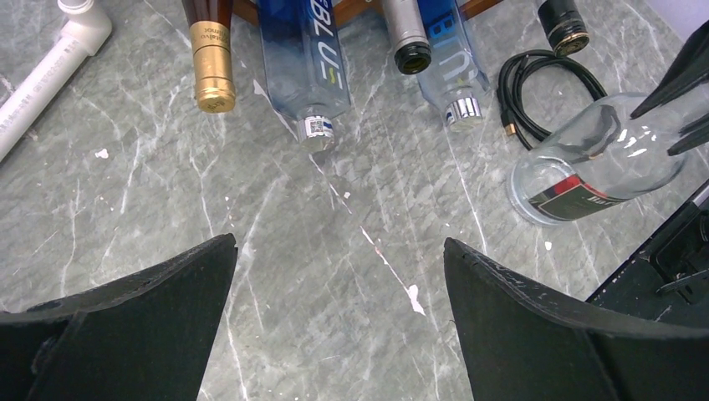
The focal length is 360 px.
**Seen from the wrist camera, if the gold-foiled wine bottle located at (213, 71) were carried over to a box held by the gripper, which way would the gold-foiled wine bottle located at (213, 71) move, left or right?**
right

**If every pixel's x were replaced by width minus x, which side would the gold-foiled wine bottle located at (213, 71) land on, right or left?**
right

